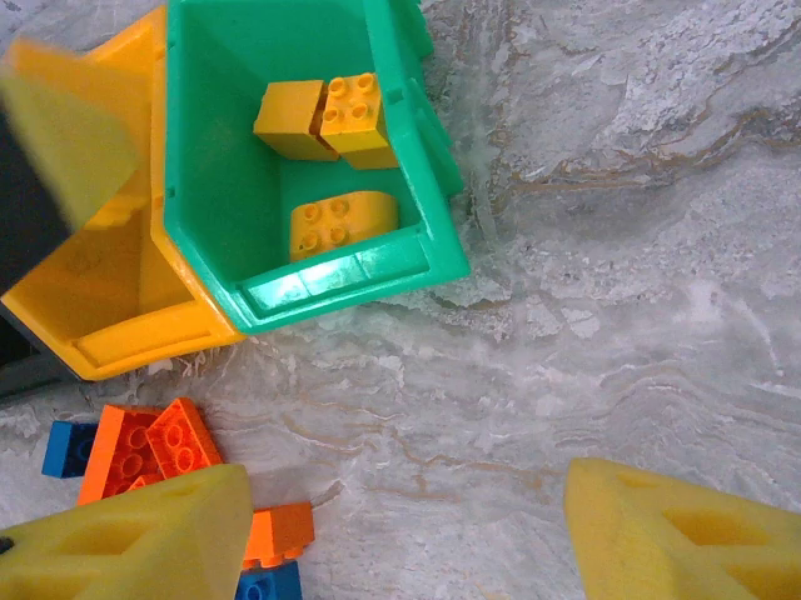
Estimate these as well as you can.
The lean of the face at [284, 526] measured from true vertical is 0°.
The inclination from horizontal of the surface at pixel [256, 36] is 85°.
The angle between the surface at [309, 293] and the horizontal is 42°.
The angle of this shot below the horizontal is 62°.
